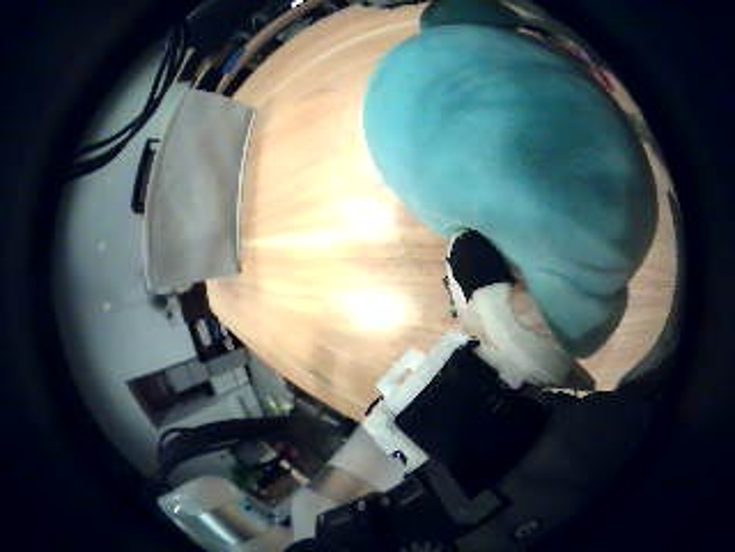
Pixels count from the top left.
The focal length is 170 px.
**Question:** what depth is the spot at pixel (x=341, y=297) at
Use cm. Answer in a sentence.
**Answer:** It's about 15.3 centimetres away.

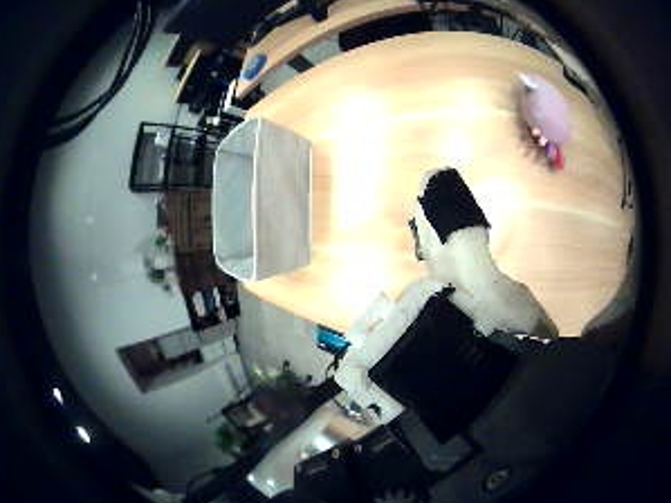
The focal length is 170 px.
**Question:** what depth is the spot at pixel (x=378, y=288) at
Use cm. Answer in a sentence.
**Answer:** It's about 33.9 centimetres away.

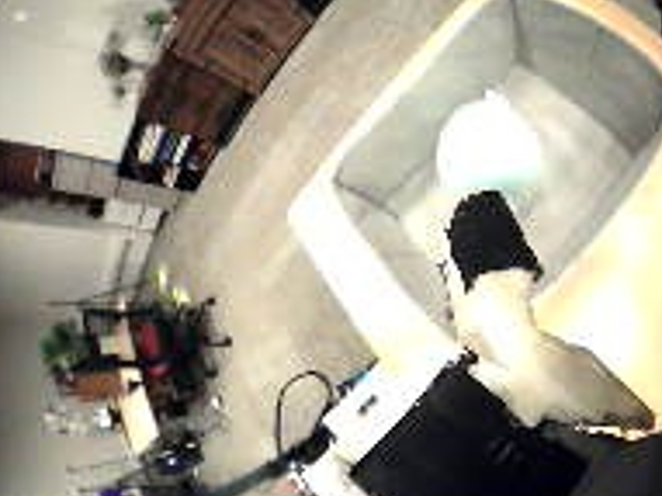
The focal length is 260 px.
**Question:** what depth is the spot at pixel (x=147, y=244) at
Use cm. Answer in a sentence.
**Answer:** It's about 293.4 centimetres away.

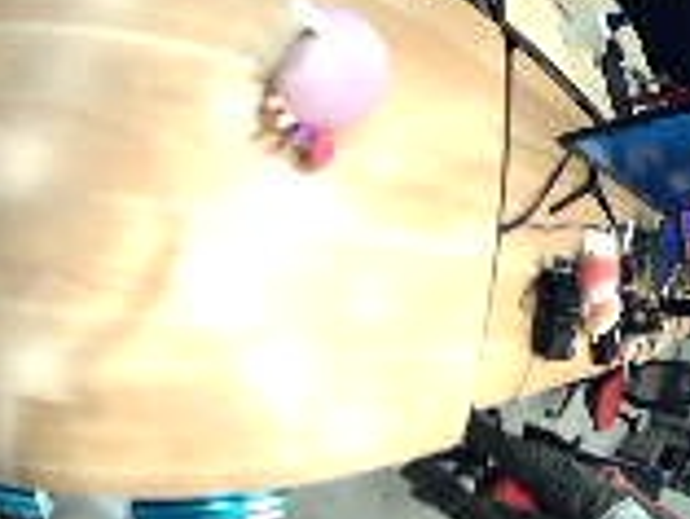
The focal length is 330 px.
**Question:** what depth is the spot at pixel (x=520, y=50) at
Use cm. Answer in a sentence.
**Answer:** It's about 61.5 centimetres away.

